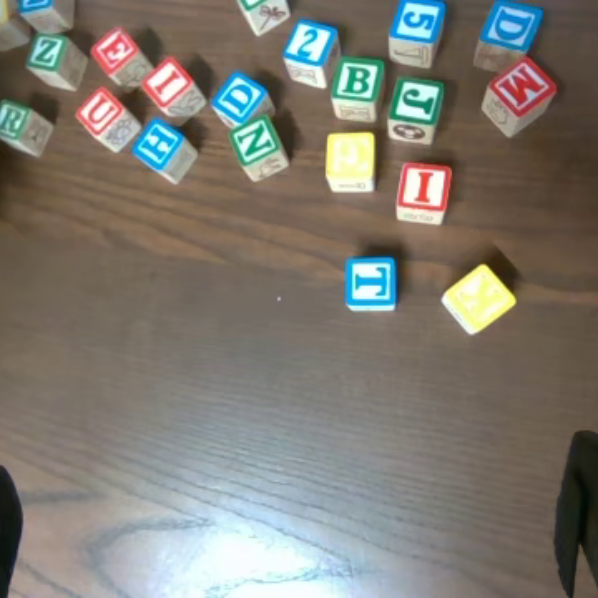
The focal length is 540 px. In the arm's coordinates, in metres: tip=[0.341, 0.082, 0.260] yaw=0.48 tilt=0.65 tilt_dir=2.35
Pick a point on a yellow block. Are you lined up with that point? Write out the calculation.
Yellow block: pixel (479, 299)
Spot straight below the gripper: (361, 424)
Offset right in the image ≈ 0.073 m
Offset up in the image ≈ 0.075 m
Image right, in the arm's axes = (cos(yaw), sin(yaw)) = (cos(0.48), sin(0.48)) = (0.887, 0.462)
Image up, in the arm's axes = (-sin(yaw), cos(yaw)) = (-0.462, 0.887)
Move = offset right × image right + offset up × image up = 0.073 × (0.887, 0.462) + 0.075 × (-0.462, 0.887) = (0.030, 0.100) m
Goal = tip + move = (0.341, 0.082) + (0.030, 0.100) = (0.371, 0.182) m
Distance to move = √(0.030² + 0.100²) = 0.104 m
Lined up (within 0.02 m)? 0.104 ≥ 0.02, so no
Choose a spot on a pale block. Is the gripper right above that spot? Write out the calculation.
Pale block: pixel (416, 32)
Spot straight below the gripper: (361, 424)
Offset right in the image ≈ 0.043 m
Offset up in the image ≈ 0.250 m
Image right, in the arm's axes = (cos(yaw), sin(yaw)) = (cos(0.48), sin(0.48)) = (0.887, 0.462)
Image up, in the arm's axes = (-sin(yaw), cos(yaw)) = (-0.462, 0.887)
Move = offset right × image right + offset up × image up = 0.043 × (0.887, 0.462) + 0.250 × (-0.462, 0.887) = (-0.077, 0.242) m
Goal = tip + move = (0.341, 0.082) + (-0.077, 0.242) = (0.264, 0.324) m
Distance to move = √((-0.077)² + 0.242²) = 0.254 m
Lined up (within 0.02 m)? 0.254 ≥ 0.02, so no
